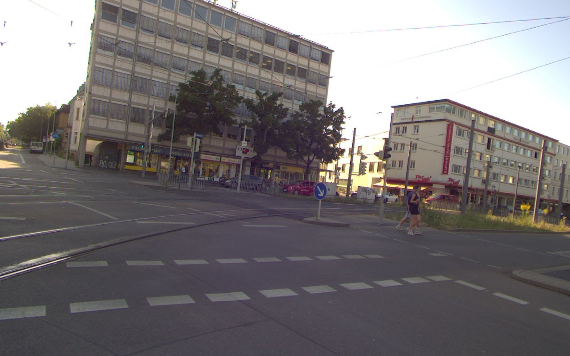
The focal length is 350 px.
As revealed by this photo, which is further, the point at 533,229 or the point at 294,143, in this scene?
the point at 294,143

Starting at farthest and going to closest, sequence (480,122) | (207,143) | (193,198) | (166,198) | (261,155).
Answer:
(480,122) → (261,155) → (207,143) → (193,198) → (166,198)

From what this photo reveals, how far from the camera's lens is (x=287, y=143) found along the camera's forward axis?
127ft

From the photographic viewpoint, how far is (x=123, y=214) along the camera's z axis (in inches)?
370

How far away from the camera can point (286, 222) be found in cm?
1174

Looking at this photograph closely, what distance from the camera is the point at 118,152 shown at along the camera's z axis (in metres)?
39.9

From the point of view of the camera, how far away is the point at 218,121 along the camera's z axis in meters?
37.5

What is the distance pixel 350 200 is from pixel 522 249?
17940mm

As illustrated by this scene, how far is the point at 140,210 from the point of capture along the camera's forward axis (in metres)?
10.5

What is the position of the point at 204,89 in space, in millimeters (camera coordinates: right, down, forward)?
(-7939, -8394, 35034)

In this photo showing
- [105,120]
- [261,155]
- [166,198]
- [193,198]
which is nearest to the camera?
[166,198]

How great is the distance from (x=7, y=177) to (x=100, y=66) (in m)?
22.3

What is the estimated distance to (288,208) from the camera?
57.8 feet

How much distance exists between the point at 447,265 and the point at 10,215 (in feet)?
30.9

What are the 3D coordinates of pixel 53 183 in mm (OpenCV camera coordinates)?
(-10324, 228, 16076)

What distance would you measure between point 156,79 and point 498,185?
2305 inches

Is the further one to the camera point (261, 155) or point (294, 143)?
point (261, 155)

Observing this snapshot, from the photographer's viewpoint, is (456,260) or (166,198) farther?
(166,198)

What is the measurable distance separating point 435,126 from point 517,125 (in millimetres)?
21818

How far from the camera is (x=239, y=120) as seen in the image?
43611mm

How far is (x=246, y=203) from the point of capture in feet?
56.0

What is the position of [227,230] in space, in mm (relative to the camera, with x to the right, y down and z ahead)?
(-1444, 1272, 8864)

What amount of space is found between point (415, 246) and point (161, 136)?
31938 millimetres
